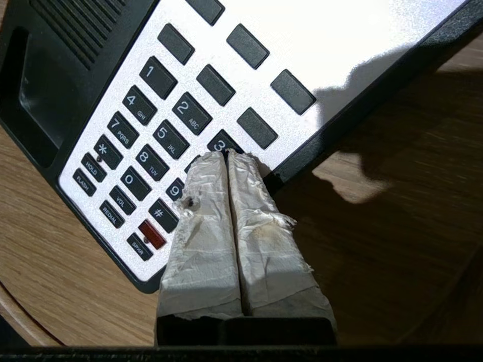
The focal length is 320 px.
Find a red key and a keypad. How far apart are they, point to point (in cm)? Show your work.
Red key: at (154, 238), depth: about 14.6 cm
Keypad: at (167, 136), depth: about 12.7 cm
Gap across the image: about 4.4 cm
Depth gap = 14.6 - 12.7 = 1.9 cm
Total distance = sqrt(gap across the image^2 + depth gap^2) = sqrt(4.4^2 + 1.9^2) = 4.8 cm
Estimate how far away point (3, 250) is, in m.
0.254
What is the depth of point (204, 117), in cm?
11.8
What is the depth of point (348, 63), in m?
0.092
